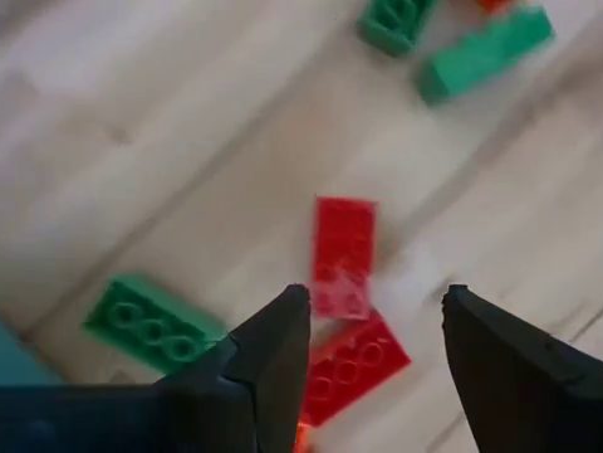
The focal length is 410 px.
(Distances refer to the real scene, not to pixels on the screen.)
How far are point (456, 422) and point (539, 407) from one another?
211mm

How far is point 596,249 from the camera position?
0.232 m

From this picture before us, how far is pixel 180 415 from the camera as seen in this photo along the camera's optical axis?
39 mm

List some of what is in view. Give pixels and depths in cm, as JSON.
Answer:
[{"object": "red block", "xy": [346, 256], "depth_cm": 21.5}, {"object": "green block", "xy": [141, 320], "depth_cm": 21.1}]

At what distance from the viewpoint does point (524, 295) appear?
0.234 m

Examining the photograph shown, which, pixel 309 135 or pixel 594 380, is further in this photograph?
pixel 309 135

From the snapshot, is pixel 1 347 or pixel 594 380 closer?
pixel 594 380

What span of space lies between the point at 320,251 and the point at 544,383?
6.28 inches

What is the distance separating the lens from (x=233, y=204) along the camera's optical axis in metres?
0.229

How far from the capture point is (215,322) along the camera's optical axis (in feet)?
0.743

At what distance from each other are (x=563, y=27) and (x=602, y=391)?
247mm

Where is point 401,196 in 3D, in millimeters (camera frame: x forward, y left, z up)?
(229, -57, 17)

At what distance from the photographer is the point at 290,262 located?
0.231 m

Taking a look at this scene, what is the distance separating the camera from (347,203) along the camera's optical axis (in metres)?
0.214

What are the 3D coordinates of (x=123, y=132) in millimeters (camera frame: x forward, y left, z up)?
(225, 93, 50)

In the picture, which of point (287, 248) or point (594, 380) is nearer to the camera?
point (594, 380)

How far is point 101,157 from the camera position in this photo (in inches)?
8.90

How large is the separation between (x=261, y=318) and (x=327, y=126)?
0.162 m
